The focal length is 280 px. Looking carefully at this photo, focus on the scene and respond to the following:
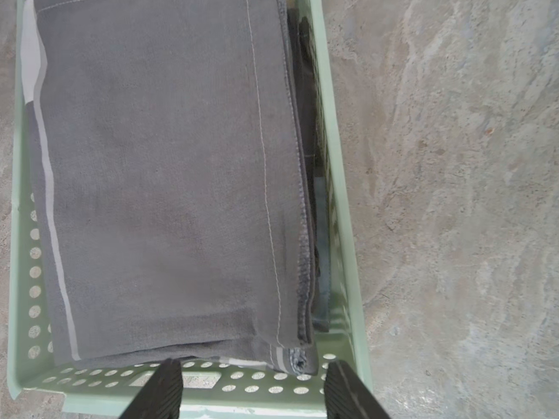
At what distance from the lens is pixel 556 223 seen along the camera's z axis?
210mm

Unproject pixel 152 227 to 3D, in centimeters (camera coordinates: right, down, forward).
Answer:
(-8.6, 1.1, 18.3)

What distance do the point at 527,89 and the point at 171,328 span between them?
296 mm

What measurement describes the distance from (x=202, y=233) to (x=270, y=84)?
0.10 m

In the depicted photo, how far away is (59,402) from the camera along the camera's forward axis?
0.936ft

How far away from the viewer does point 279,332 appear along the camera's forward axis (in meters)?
0.16

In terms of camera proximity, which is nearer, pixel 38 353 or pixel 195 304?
pixel 195 304

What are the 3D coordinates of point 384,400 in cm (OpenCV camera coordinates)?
(7.7, 13.3, 22.1)

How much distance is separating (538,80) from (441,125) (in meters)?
0.07

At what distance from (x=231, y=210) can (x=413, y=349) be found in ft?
0.55

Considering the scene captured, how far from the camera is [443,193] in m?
0.23

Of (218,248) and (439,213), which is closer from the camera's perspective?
(218,248)

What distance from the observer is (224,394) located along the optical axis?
16.7 cm

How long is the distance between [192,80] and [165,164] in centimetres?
5.5

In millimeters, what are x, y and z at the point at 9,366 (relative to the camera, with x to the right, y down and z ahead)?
(-205, 110, 199)

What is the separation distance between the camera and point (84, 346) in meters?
0.20

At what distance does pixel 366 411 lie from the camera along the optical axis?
2.76 inches

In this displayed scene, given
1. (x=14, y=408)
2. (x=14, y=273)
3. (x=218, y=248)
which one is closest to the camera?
(x=218, y=248)

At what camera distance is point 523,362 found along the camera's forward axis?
20.7 centimetres

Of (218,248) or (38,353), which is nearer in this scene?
(218,248)

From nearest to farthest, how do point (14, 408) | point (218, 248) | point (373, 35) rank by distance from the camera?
1. point (218, 248)
2. point (373, 35)
3. point (14, 408)

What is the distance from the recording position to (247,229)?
6.73 inches

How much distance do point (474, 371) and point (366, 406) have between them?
19.0 cm
